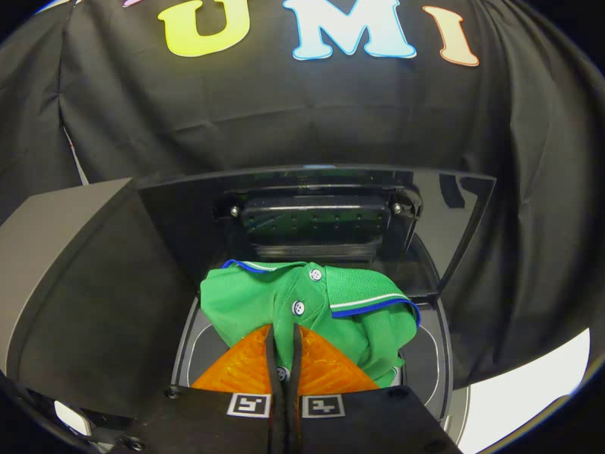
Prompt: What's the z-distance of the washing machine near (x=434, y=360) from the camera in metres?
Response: Roughly 0.247 metres.

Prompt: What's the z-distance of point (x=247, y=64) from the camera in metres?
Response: Roughly 0.551 metres.

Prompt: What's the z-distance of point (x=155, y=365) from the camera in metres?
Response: Roughly 0.242 metres.

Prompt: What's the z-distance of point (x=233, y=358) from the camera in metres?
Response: Roughly 0.095 metres.

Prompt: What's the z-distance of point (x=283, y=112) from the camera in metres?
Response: Roughly 0.647 metres.

